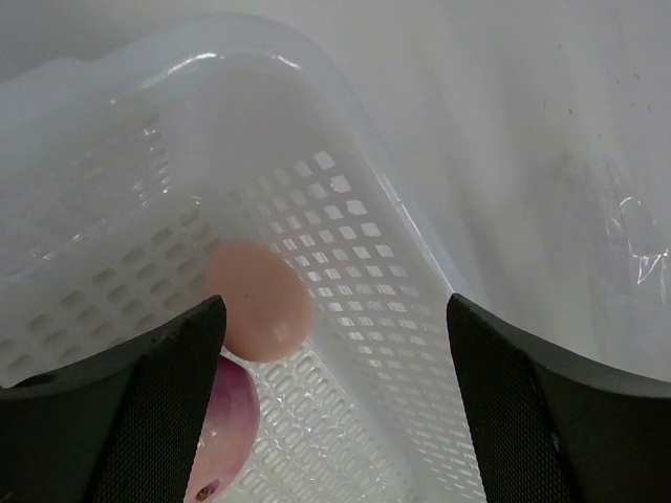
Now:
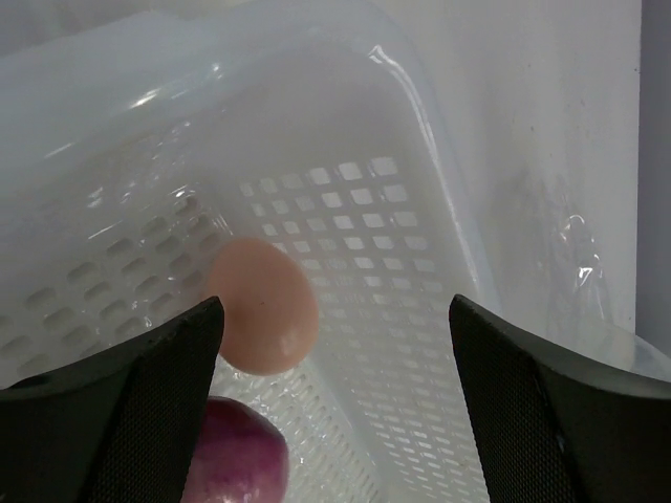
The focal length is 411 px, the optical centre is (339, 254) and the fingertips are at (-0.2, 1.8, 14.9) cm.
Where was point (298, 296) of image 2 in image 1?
[287, 288]
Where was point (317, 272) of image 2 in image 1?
[308, 268]
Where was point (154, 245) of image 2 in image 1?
[164, 252]
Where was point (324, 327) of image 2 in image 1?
[328, 320]
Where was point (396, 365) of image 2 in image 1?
[396, 354]
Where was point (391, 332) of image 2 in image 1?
[382, 321]
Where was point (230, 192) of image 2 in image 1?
[223, 200]
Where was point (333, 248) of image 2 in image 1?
[313, 244]
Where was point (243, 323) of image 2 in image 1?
[239, 316]
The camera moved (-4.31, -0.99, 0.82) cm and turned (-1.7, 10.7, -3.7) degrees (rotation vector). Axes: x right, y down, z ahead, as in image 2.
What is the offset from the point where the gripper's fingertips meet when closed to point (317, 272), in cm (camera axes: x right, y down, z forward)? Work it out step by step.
Same point in image 1: (308, 268)
Lens distortion: small
Without the rotation = (308, 268) rotated by (1.7, -10.7, 3.7) degrees = (228, 251)
Parallax in x = 228 - 317 = -89 px
Pixels from centre = 228 - 339 = -111 px
Depth = (focal length · move right - pixels from centre · move ahead) / parallax = (411 · (-4.31) - (-111) · 0.82) / (-89) = (-1771.41 - (-91.02)) / (-89) = -1680.39 / (-89) = 18.9 cm
Right of the camera = (x - centre x) · depth / focal length = (317 - 339) · 18.9 / 411 = -1.0 cm
Down from the camera = (y - centre y) · depth / focal length = (272 - 254) · 18.9 / 411 = 0.8 cm
Offset = (right, down, depth) - fingertips = (-1.0, 0.8, 18.9) - (-0.2, 1.8, 14.9) = (-0.8, -1.0, 4.0) cm
Would the fingertips close on that exact spot? no
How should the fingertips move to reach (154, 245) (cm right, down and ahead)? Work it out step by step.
Same point in image 1: (164, 252)
Lens distortion: small
Without the rotation = (164, 252) rotated by (1.7, -10.7, 3.7) degrees = (65, 224)
Parallax in x = 65 - 154 = -89 px
Pixels from centre = 65 - 339 = -274 px
Depth = (focal length · move right - pixels from centre · move ahead) / parallax = (411 · (-4.31) - (-274) · 0.82) / (-89) = (-1771.41 - (-224.68)) / (-89) = -1546.73 / (-89) = 17.4 cm
Right of the camera = (x - centre x) · depth / focal length = (154 - 339) · 17.4 / 411 = -7.8 cm
Down from the camera = (y - centre y) · depth / focal length = (245 - 254) · 17.4 / 411 = -0.4 cm
Offset = (right, down, depth) - fingertips = (-7.8, -0.4, 17.4) - (-0.2, 1.8, 14.9) = (-7.6, -2.2, 2.5) cm
Would the fingertips close on that exact spot? no
